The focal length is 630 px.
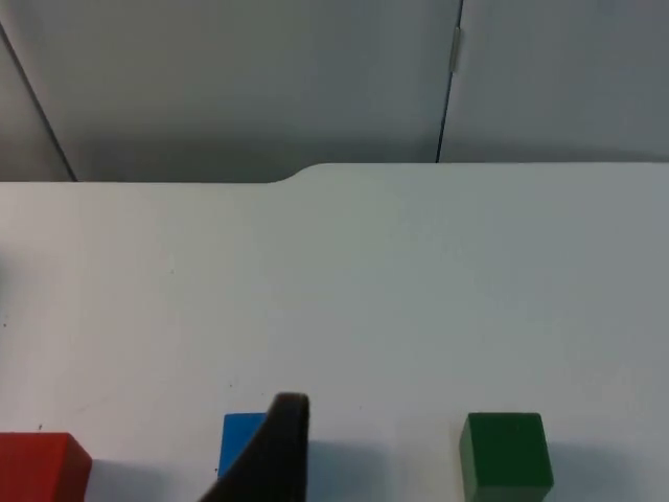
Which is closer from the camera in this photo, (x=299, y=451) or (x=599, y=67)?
(x=299, y=451)

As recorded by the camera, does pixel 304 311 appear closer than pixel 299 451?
No

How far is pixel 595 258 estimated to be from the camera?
0.57m

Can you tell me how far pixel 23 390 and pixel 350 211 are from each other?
0.32 meters

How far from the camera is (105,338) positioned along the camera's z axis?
537 mm

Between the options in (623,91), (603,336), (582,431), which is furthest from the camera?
(623,91)

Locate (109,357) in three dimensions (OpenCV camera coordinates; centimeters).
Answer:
(-18.4, 7.2, 52.5)

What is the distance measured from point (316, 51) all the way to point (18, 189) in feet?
1.08

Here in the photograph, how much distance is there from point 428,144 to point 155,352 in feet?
1.15

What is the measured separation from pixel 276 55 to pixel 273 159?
0.13m

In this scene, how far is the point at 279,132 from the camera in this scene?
0.67 meters

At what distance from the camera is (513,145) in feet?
2.22

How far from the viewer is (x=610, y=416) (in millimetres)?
481

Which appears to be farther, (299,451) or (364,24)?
(364,24)

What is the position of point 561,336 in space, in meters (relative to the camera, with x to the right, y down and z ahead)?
(0.187, 0.055, 0.526)

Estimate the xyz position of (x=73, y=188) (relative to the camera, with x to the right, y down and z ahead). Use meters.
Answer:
(-0.262, -0.081, 0.648)

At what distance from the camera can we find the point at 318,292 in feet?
1.84

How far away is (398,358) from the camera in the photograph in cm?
51.7

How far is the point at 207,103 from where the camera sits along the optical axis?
2.089ft

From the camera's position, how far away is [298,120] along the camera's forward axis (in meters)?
0.65

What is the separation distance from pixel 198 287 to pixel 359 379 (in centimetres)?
16.9

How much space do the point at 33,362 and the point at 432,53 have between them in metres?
0.44

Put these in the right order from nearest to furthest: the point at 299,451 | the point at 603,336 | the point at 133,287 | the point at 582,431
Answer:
the point at 299,451
the point at 582,431
the point at 603,336
the point at 133,287
